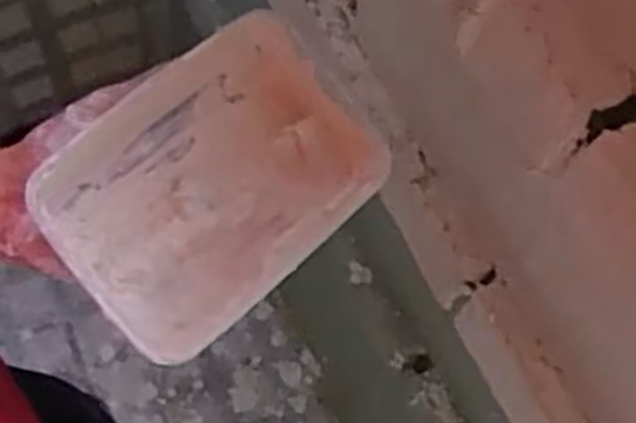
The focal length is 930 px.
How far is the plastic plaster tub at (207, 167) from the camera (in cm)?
48.6
